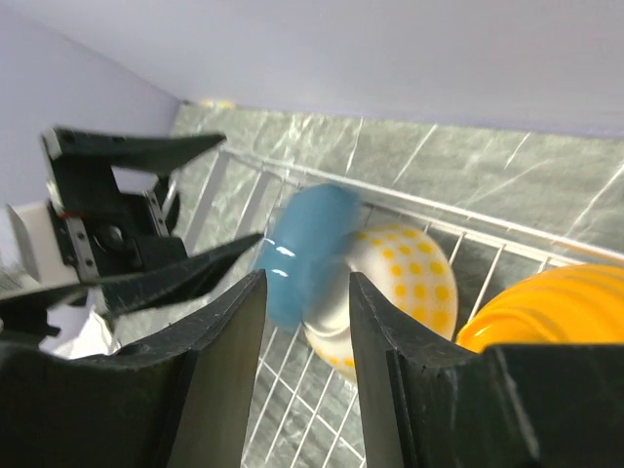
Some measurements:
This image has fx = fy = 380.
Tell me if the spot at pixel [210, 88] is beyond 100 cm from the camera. No.
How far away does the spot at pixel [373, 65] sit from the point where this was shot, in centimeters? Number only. 29.2
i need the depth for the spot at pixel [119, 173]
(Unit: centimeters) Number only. 80.0
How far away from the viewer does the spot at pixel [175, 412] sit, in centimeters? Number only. 6.2
